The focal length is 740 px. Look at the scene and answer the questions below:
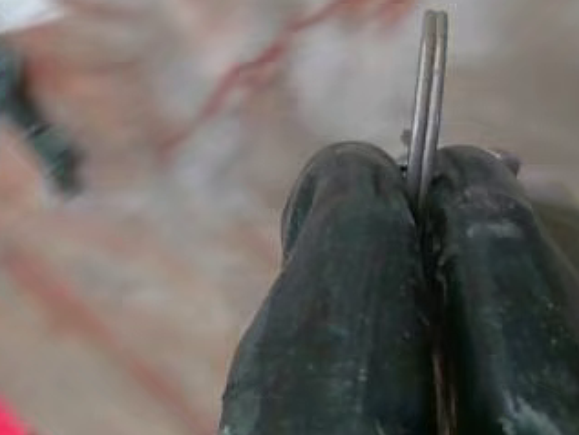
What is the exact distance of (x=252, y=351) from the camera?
0.208ft

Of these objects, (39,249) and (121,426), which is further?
(121,426)

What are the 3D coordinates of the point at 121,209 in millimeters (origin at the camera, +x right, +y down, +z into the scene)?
(-79, -5, 355)

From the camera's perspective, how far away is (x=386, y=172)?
83mm

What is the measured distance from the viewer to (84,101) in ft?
1.042

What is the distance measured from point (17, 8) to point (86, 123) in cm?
5.6

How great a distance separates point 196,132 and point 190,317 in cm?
12.1

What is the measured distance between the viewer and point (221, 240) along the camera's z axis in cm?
34.9

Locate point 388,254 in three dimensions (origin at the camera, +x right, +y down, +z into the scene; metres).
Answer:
(0.009, 0.003, 0.067)

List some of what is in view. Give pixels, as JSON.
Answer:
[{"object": "thin key ring", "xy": [428, 86]}]

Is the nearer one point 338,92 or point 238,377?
point 238,377

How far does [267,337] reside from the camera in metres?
0.063

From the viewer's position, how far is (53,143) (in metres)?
0.339

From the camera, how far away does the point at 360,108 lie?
27.8 centimetres

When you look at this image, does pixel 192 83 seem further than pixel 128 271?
No

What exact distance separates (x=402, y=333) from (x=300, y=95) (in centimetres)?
22.9

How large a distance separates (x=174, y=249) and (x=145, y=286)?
1.47 inches

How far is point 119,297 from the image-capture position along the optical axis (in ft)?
1.316
